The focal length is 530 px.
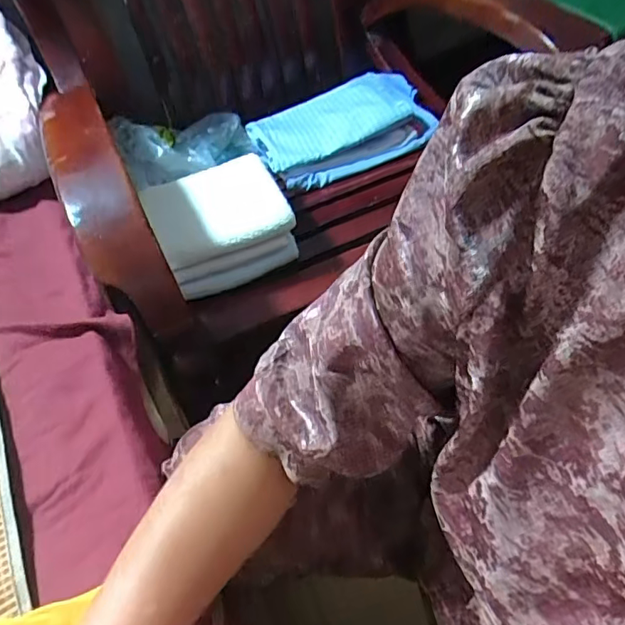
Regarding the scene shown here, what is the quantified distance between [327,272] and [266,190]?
239mm

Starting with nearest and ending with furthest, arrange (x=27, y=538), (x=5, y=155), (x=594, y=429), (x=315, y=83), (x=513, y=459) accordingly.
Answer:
1. (x=594, y=429)
2. (x=513, y=459)
3. (x=27, y=538)
4. (x=5, y=155)
5. (x=315, y=83)

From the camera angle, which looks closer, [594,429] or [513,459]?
[594,429]

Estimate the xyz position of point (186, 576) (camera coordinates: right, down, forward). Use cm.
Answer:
(-8.0, 16.8, 33.9)

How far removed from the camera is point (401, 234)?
0.276m

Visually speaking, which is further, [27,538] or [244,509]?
[27,538]

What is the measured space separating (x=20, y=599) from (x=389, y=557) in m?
0.297

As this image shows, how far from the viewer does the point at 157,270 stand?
536 mm

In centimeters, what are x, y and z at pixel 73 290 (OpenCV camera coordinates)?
(-28.0, -2.5, 62.5)

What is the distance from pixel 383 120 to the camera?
0.871 m

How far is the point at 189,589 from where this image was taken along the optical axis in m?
0.339

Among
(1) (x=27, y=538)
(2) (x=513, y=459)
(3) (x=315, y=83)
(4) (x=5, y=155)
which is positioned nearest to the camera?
(2) (x=513, y=459)

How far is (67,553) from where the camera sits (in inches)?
16.91

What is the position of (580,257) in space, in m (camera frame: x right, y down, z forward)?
(0.115, -0.024, 0.228)

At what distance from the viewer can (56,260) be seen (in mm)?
657

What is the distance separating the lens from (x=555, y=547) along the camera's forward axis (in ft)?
0.887

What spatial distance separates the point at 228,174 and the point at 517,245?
654 millimetres

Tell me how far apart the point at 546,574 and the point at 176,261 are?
53.0cm

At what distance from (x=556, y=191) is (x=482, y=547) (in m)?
0.206

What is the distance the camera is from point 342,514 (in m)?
0.450

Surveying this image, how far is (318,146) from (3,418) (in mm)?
599

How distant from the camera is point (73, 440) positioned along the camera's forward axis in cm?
49.9

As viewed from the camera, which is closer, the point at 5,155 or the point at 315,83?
the point at 5,155
